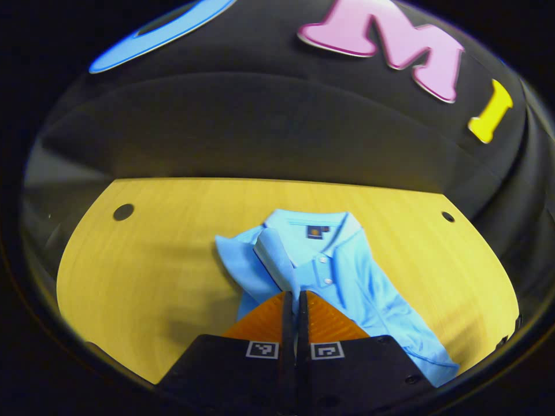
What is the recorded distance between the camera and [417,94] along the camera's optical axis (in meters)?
0.219

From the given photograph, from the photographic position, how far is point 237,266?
203mm

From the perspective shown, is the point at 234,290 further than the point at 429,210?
No

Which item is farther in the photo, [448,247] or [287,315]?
[448,247]

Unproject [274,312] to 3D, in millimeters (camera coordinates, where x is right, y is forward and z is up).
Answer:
(-4, 105, -78)

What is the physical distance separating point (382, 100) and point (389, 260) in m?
0.336

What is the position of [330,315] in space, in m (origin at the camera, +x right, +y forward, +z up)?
(0.032, 0.096, -0.078)

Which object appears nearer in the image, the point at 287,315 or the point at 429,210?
the point at 287,315

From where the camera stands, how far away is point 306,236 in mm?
302

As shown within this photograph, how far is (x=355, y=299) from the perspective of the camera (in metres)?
0.202

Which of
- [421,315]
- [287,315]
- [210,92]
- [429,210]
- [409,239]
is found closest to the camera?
[287,315]

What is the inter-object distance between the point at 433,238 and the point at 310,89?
1.455 feet

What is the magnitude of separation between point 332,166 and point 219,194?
261 millimetres

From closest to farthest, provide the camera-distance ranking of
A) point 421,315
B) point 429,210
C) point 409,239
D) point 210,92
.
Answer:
1. point 421,315
2. point 210,92
3. point 409,239
4. point 429,210

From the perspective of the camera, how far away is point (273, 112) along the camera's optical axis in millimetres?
292

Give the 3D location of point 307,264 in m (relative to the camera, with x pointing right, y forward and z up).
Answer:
(0.041, 0.250, -0.092)

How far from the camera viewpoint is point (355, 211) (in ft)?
1.218

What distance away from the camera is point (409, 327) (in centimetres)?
14.7

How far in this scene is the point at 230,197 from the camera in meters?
0.372

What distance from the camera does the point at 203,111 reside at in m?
0.271

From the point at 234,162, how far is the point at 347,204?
0.270 m

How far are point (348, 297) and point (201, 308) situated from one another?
19.1 centimetres

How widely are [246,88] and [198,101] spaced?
0.289 feet
